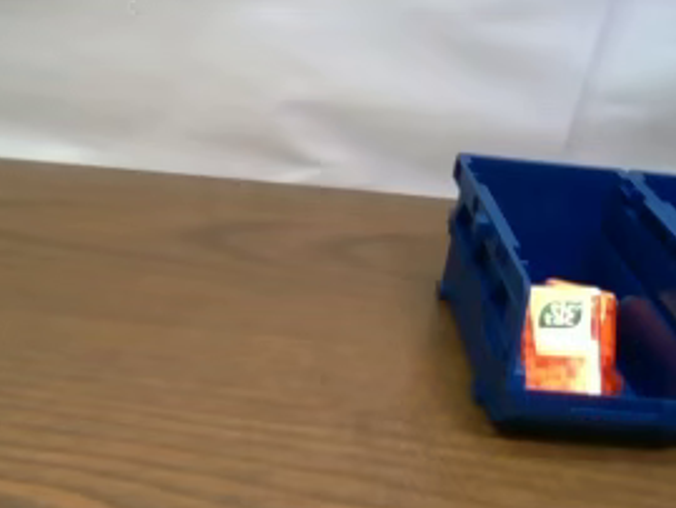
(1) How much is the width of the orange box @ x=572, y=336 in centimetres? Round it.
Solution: 4 centimeters
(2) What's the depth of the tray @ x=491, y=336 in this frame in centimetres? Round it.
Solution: 39 centimeters
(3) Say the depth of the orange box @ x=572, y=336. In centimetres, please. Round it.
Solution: 38 centimeters
